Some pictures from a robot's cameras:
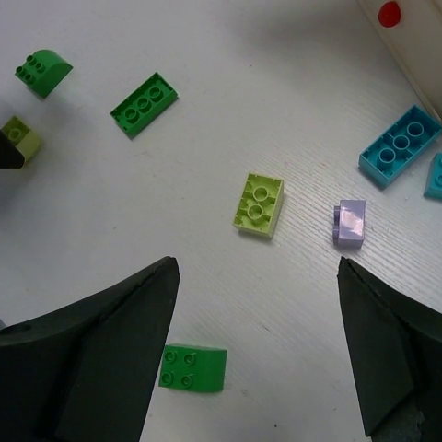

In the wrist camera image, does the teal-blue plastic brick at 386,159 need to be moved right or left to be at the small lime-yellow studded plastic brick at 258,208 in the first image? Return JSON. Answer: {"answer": "left"}
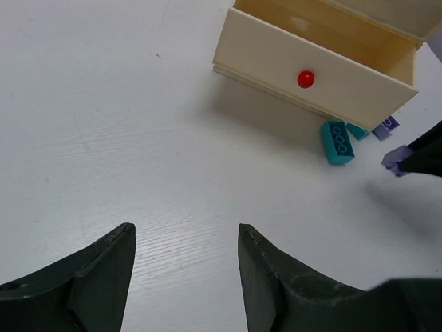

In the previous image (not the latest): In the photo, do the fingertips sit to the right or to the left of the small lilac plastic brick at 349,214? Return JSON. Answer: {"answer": "left"}
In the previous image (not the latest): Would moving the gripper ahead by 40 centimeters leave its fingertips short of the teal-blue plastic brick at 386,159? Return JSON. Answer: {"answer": false}
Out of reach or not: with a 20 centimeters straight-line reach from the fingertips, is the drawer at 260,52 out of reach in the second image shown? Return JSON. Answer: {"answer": true}
